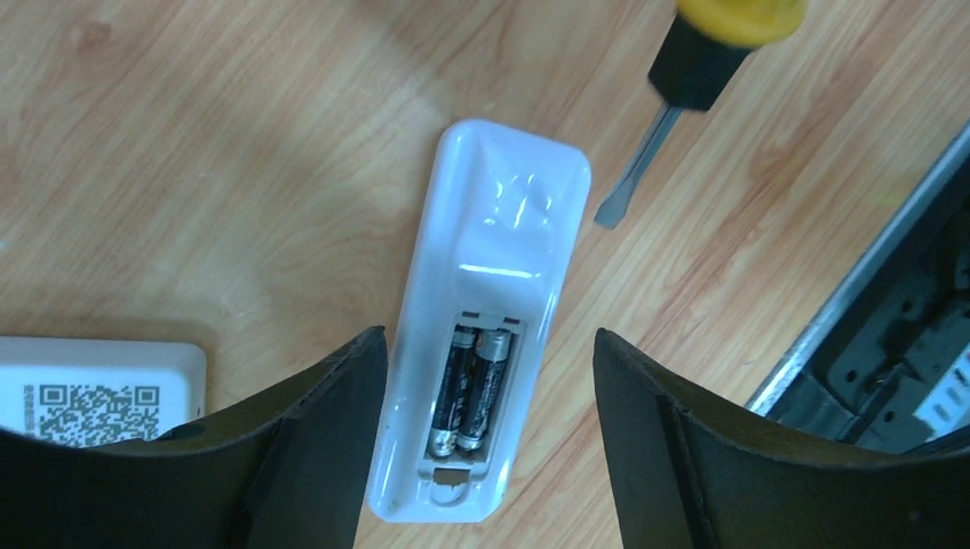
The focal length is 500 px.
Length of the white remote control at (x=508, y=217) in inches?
approximately 4.9 in
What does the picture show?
A remote control with its battery compartment open lies on a wooden surface between black gripper fingers, with a screwdriver nearby and a white object bearing QR codes to the left.
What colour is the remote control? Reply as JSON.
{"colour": "white"}
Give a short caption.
Open remote beside a screwdriver
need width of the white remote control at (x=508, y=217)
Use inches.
approximately 1.9 in
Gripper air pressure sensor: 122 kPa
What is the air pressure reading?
The air pressure reading is 122 kPa.
